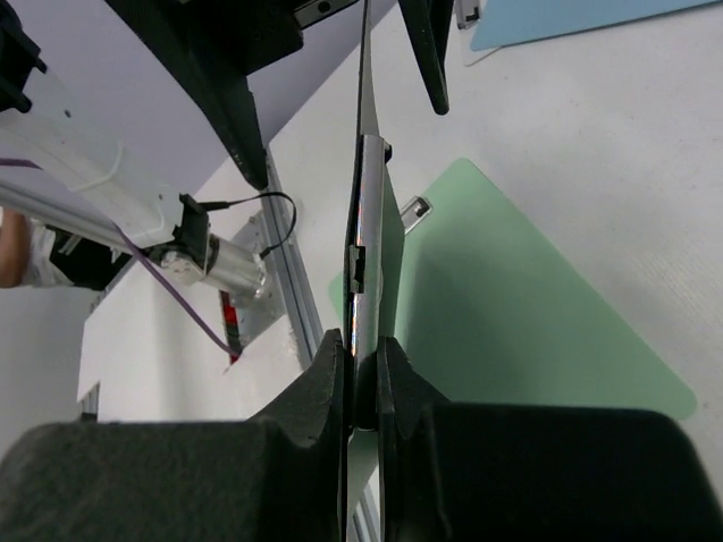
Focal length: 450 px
Calculate the distance from the spot at (421,163) to the spot at (82,35). [cm] Just the number.
50.7
Determine whether the spot at (627,234) is positioned farther from the camera than the spot at (82,35).
no
Note to self: check how much farther the spot at (421,163) is from the camera than the spot at (615,364). [cm] Just the number.
19.4
depth of the spot at (556,401)
[cm] Just the number.
32.8
What is the distance between the camera and the spot at (694,164) (cm)? Just the number.
32.1
